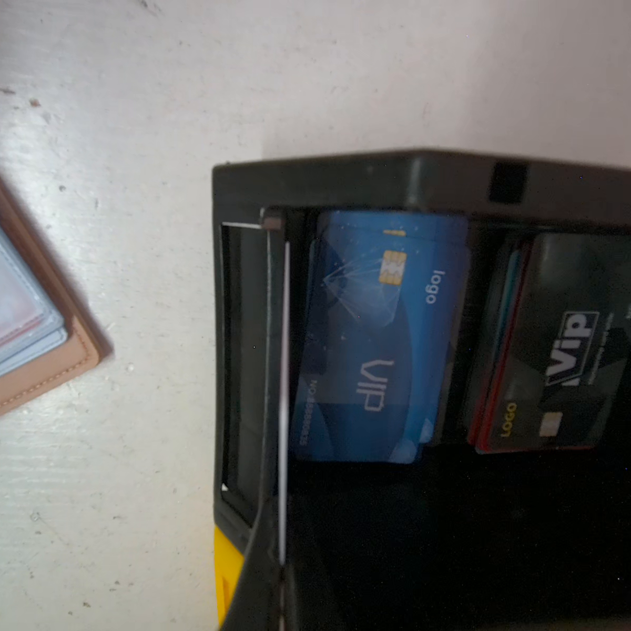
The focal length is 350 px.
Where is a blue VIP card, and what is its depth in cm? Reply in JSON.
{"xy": [385, 281], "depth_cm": 12.6}
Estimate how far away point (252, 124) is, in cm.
12.6
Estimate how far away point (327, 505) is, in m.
0.130
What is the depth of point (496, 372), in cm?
14.3
